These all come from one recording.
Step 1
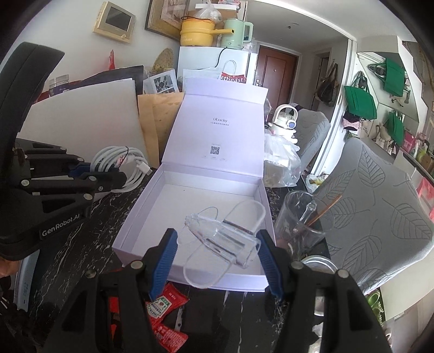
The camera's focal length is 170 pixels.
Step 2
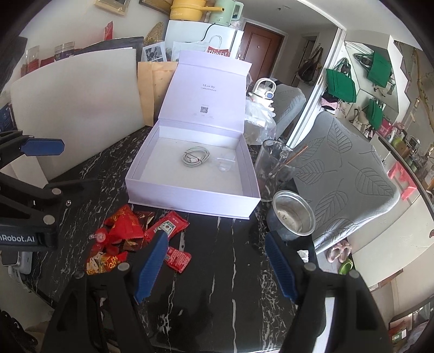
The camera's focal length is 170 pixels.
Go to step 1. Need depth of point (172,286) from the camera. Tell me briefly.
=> The distance between the lens and point (172,286) is 19.9 cm.
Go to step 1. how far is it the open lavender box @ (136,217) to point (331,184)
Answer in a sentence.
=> The distance of the open lavender box @ (136,217) from point (331,184) is about 55.9 cm.
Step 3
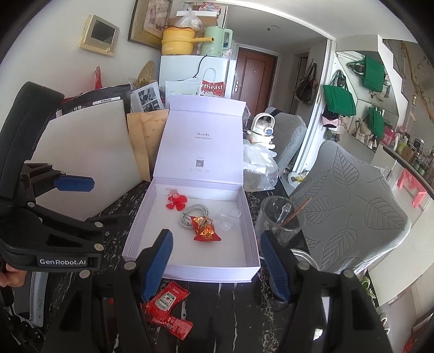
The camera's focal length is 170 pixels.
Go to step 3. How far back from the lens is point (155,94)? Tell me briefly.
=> The depth at point (155,94) is 65.0 cm.
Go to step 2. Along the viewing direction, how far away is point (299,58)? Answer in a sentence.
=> Relative to the camera, point (299,58) sits at a depth of 211.9 cm.
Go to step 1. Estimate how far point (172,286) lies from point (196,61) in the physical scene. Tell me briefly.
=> The 3D distance between point (196,61) and point (172,286) comes to 115.4 cm.
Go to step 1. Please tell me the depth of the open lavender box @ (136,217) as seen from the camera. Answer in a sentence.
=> From where the picture was taken, the open lavender box @ (136,217) is about 24.9 cm away.
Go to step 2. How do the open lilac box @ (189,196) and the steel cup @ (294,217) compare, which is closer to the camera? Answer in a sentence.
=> Of the open lilac box @ (189,196) and the steel cup @ (294,217), the lower depth value goes to the open lilac box.
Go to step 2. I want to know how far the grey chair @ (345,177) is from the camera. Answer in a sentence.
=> Looking through the camera, the grey chair @ (345,177) is about 39.7 cm away.
